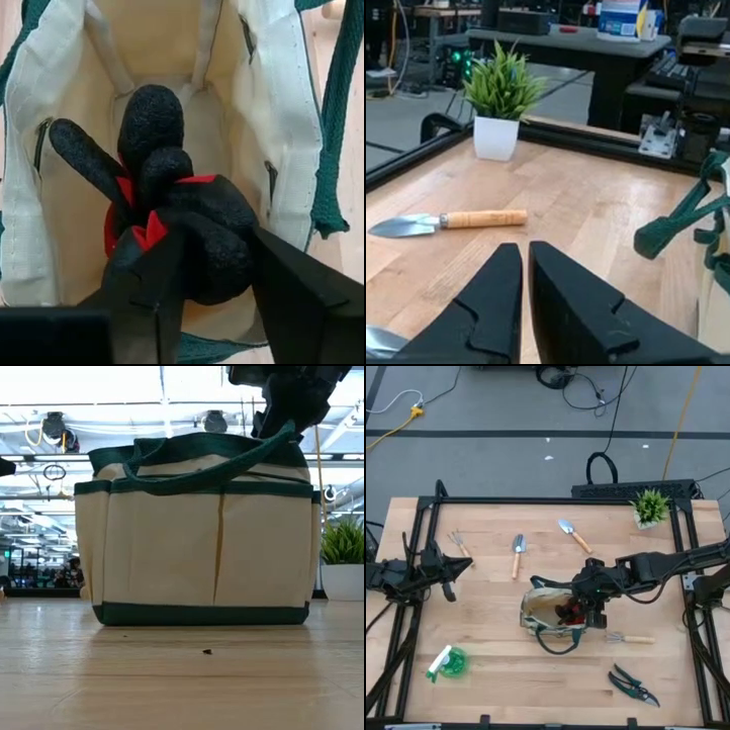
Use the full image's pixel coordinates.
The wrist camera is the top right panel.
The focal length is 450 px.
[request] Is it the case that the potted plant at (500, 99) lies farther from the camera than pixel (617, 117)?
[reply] no
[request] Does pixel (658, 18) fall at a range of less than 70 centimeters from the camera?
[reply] no
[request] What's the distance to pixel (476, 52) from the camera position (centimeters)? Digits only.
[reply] 120.4
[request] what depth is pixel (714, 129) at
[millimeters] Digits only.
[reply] 751
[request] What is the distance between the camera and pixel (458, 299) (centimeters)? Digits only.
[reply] 7.4
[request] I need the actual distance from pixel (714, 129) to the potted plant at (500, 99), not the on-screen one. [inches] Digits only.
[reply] 13.4
